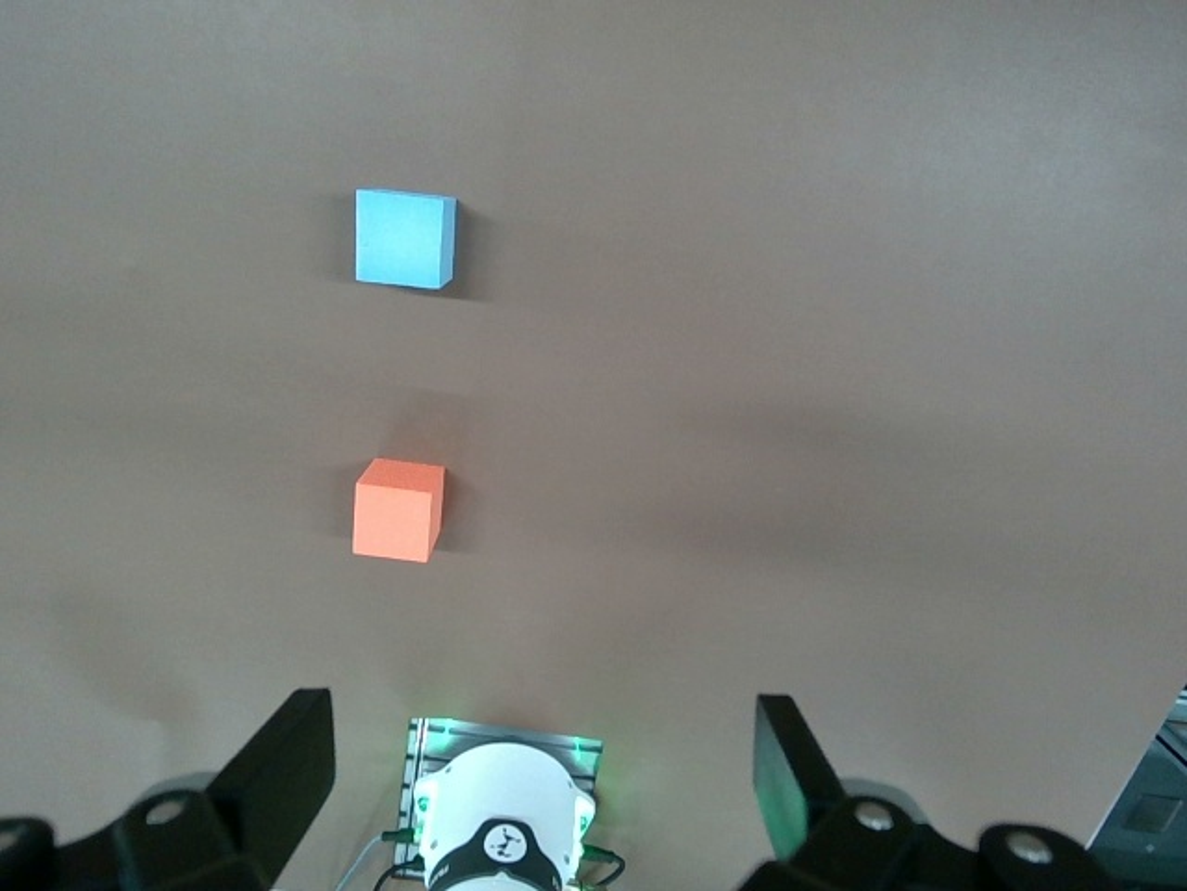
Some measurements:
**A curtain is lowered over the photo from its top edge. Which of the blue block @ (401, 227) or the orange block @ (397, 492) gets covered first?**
the blue block

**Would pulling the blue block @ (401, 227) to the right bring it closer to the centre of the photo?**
yes

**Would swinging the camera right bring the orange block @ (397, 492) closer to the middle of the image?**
no

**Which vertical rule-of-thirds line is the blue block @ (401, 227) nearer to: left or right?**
left

